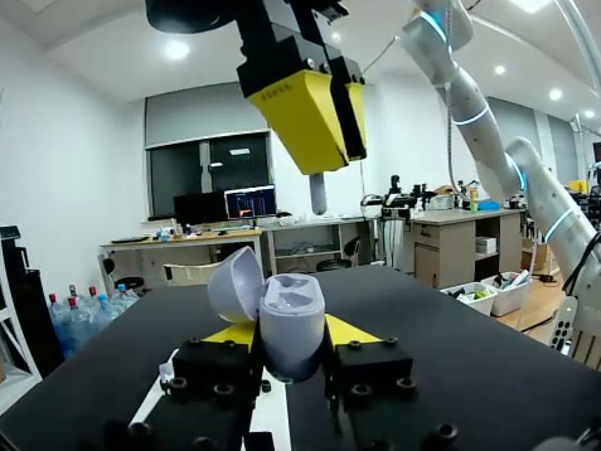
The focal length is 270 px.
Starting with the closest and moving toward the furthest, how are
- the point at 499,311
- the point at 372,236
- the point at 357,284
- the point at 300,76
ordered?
the point at 300,76 → the point at 357,284 → the point at 499,311 → the point at 372,236

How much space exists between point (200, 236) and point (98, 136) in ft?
5.296

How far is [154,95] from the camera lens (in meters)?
2.594

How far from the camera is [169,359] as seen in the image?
302 millimetres

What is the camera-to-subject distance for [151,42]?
1580 mm

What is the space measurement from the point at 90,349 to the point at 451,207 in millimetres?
2864

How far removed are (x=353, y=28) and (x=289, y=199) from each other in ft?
6.213

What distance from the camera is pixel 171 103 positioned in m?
2.784

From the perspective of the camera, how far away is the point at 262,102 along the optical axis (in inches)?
3.29

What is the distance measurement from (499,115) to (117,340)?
15.368ft

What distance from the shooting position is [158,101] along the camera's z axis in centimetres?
276.5

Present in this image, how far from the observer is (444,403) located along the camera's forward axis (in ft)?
0.617

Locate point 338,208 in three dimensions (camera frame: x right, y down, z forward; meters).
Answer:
(0.416, -0.186, 2.899)

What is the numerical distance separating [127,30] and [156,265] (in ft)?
7.594

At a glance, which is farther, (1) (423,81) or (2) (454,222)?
(1) (423,81)

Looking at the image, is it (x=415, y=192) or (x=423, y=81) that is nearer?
(x=415, y=192)

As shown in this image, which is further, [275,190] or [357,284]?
[275,190]

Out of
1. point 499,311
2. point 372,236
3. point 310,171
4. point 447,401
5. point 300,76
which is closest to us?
point 300,76

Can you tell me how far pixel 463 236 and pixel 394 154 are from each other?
59.49 inches

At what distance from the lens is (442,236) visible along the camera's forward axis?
5.364 feet

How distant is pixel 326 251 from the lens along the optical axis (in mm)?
2630

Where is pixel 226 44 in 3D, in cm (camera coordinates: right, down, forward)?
(-66.0, -163.3, 192.7)

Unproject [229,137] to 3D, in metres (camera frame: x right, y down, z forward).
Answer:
(-0.833, -1.037, 2.952)
